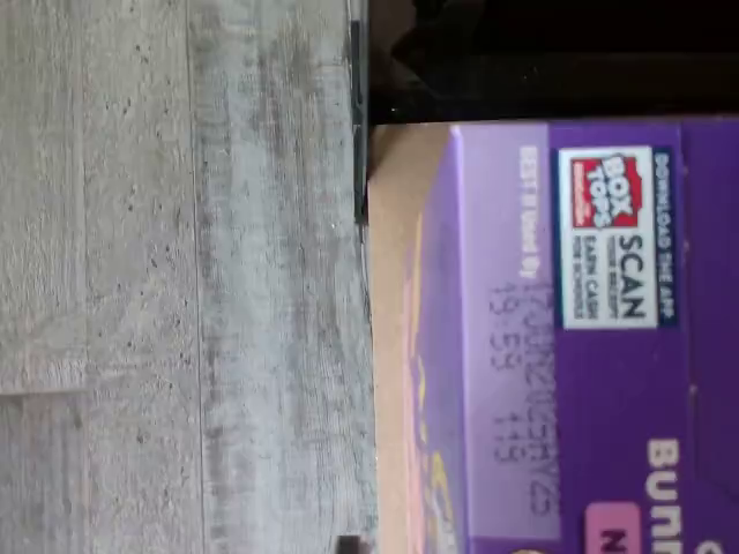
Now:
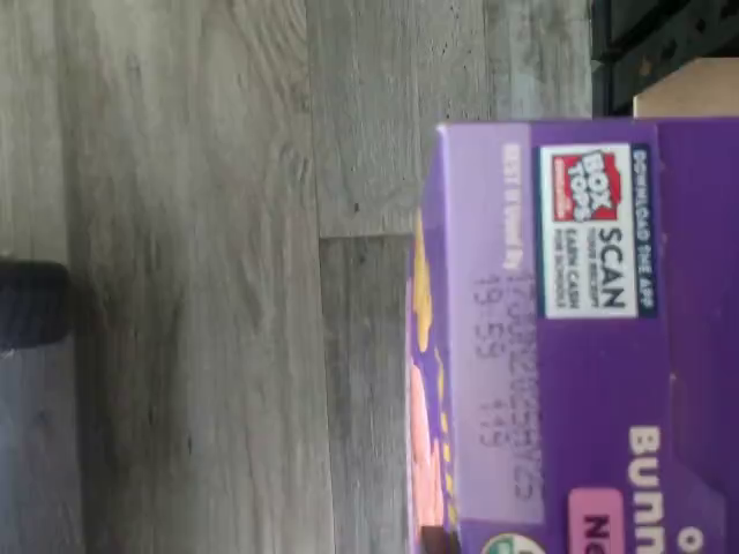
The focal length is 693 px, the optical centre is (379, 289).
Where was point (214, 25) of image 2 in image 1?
out of view
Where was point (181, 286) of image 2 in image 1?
out of view
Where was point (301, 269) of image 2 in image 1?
out of view
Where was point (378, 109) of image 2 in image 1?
[20, 196]
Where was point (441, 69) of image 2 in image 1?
[121, 137]
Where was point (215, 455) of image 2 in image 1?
out of view
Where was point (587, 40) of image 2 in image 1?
[346, 95]
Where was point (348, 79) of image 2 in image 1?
out of view
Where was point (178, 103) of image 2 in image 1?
out of view
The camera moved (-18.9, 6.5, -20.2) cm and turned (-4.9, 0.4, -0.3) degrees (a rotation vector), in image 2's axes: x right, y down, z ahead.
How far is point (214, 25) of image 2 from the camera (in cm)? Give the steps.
In image 1: out of view, so can't triangulate
Estimated depth ≈ 55.3 cm
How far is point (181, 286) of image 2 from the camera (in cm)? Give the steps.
In image 1: out of view, so can't triangulate
Estimated depth ≈ 55.5 cm
